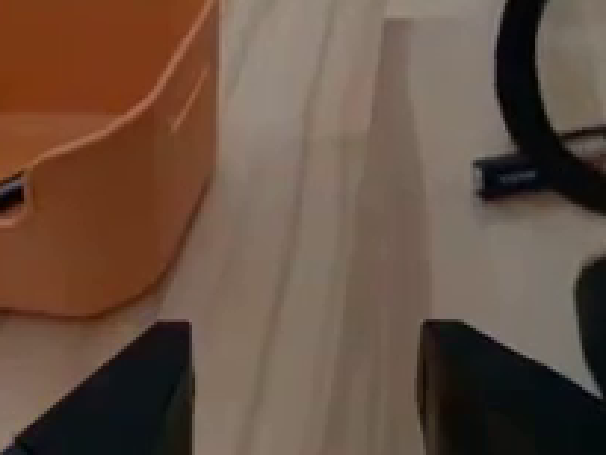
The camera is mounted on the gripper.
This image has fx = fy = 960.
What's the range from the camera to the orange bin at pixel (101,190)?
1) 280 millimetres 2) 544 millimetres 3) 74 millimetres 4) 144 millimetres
1)
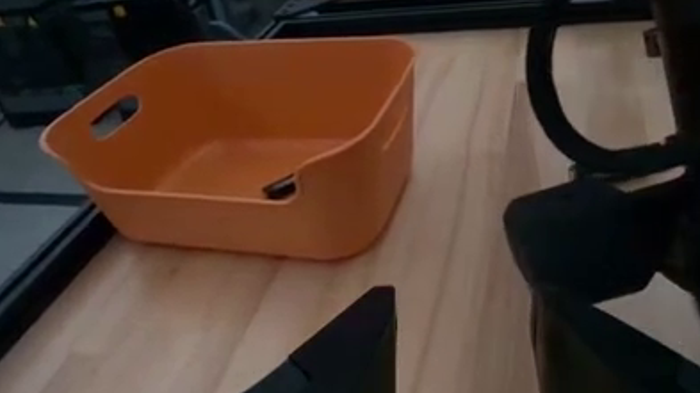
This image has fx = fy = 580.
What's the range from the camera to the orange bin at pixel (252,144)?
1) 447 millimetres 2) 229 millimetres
1)
